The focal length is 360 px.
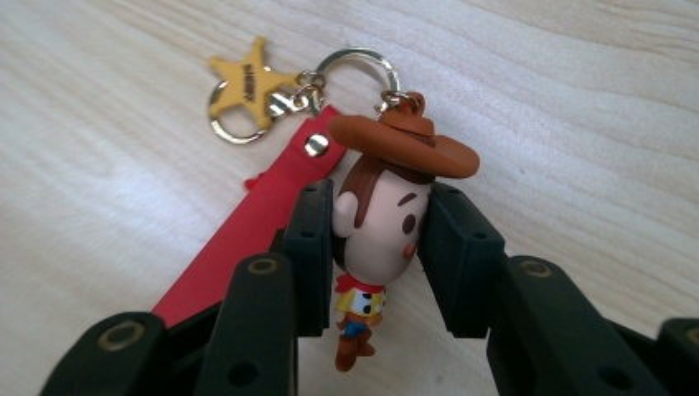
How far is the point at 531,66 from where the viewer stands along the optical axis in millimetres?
124

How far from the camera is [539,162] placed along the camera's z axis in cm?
12.4

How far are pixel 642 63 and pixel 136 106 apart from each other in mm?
177

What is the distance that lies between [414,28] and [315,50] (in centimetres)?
3.5

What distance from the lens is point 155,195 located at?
0.406 feet

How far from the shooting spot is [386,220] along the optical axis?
0.09 metres

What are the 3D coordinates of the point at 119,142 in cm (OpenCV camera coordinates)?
(-8.0, -1.9, 12.4)

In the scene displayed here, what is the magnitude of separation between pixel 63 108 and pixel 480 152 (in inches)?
5.73

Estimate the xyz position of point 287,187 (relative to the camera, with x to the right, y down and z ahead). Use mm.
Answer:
(-20, -3, 118)

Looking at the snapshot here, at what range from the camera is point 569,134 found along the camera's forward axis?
124 mm

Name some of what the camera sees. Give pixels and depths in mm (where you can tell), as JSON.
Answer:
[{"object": "red strap", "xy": [248, 240], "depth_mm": 116}, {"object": "metal ring", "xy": [356, 61]}, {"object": "yellow star charm", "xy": [248, 81], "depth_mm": 119}]

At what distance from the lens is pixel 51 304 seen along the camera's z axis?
0.12 meters

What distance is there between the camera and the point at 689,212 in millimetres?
125

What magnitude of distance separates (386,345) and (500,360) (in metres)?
0.06

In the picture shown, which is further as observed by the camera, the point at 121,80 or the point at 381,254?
the point at 121,80

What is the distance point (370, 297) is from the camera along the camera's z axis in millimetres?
91

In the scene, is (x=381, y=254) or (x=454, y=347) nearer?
(x=381, y=254)
